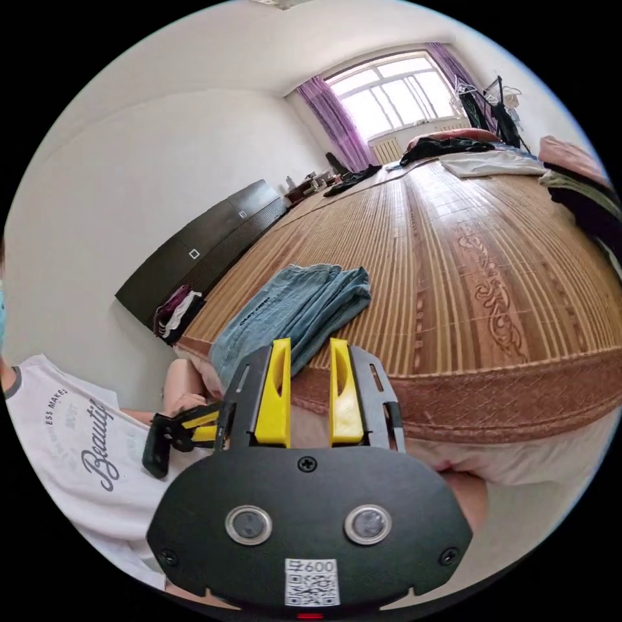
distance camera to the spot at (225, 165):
9.2 feet.
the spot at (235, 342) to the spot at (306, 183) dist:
14.9 feet.
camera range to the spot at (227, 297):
4.7 feet.
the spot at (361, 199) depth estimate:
4.1 feet.
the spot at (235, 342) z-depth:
2.2 feet.
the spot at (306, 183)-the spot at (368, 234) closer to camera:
The spot at (368, 234).
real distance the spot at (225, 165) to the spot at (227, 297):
11.7 feet.
